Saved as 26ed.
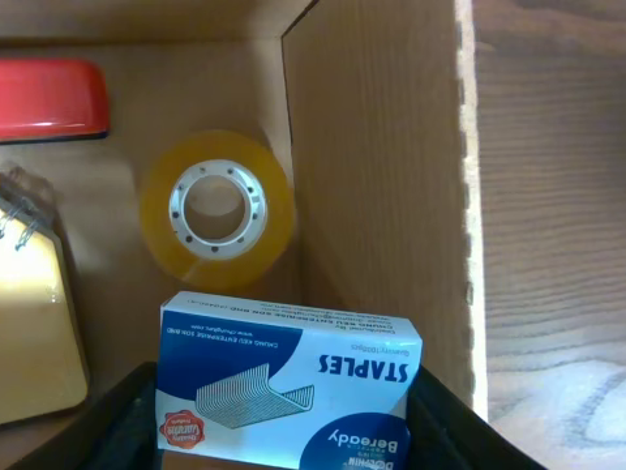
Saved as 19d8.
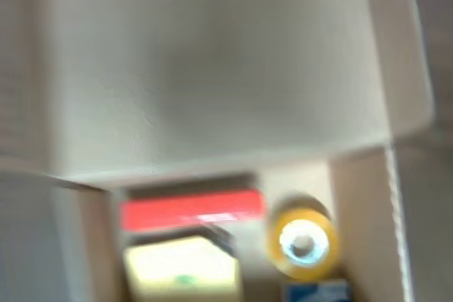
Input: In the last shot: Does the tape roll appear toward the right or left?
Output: Right.
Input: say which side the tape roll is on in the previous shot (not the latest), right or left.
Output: Left.
